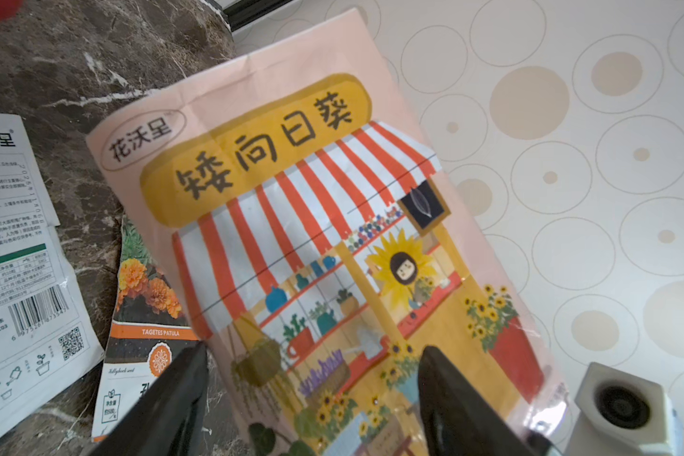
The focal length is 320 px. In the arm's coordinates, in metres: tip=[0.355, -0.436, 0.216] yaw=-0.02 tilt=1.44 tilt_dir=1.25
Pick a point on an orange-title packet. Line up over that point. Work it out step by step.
Orange-title packet: at (272, 171)
Where the gripper would land: (308, 364)
Offset right in the picture: about -0.036 m
Offset up in the picture: about 0.043 m
Picture right, in the arm's axes = (cos(yaw), sin(yaw)) = (cos(-0.02), sin(-0.02)) = (1.000, -0.020)
Picture up, in the arm's axes = (-sin(yaw), cos(yaw)) = (0.020, 1.000)
Move = offset right * picture right + offset up * picture up = -0.036 * (1.000, -0.020) + 0.043 * (0.020, 1.000) = (-0.035, 0.044) m
Goal = tip + move = (0.355, -0.436) + (-0.035, 0.044) = (0.320, -0.392) m
Length of the move = sqrt((-0.035)^2 + 0.044^2) = 0.056 m
Lined up before the move (within 0.02 m)? 0.056 >= 0.02, so no
